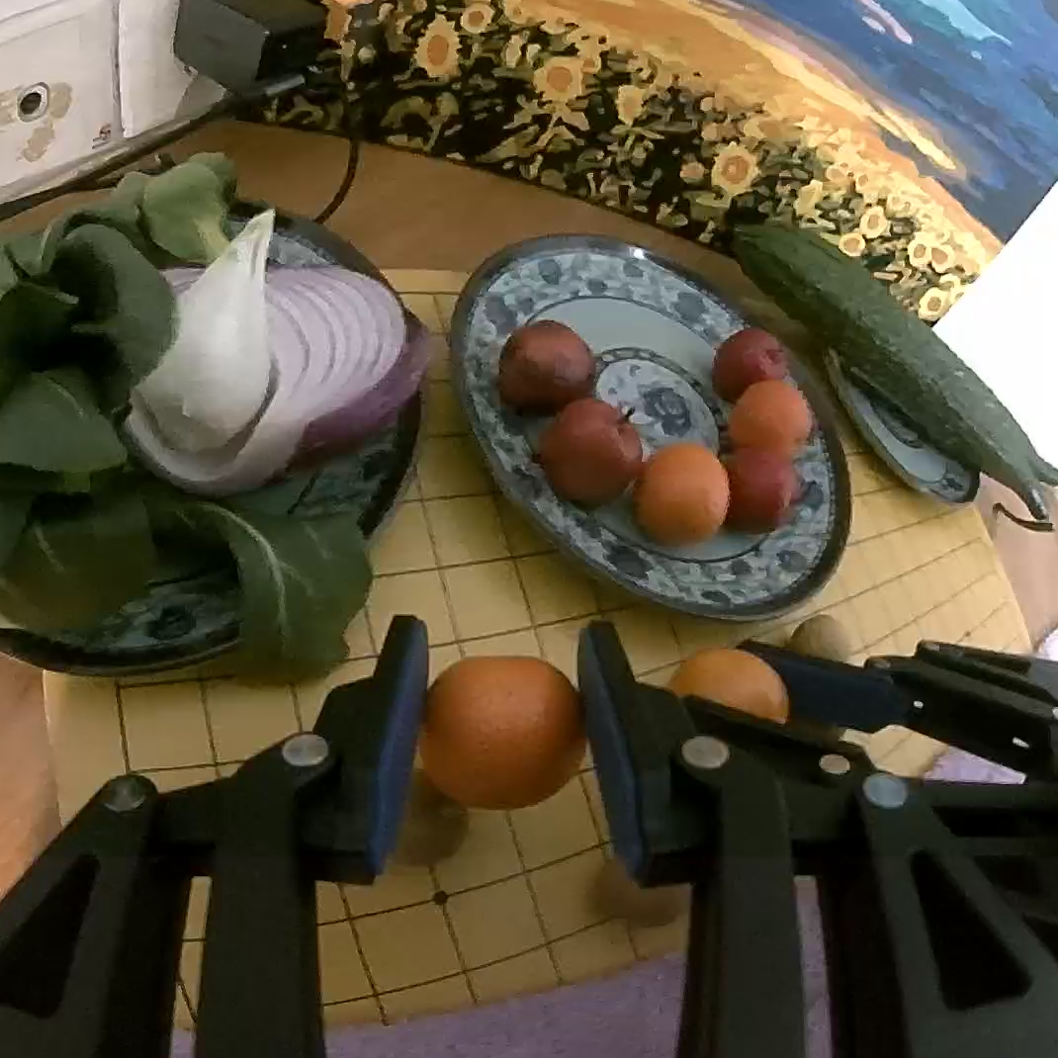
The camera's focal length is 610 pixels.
### In the image, is the wall socket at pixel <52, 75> up or down from the small brown fruit at pixel <547, 365>?
up

### To reach the black adapter, does the fruit plate at pixel <651, 324> need to go left or right, judging by the image?
left

### The wall socket is fixed in place; which horizontal direction should the black adapter be shifted to reach it?
left

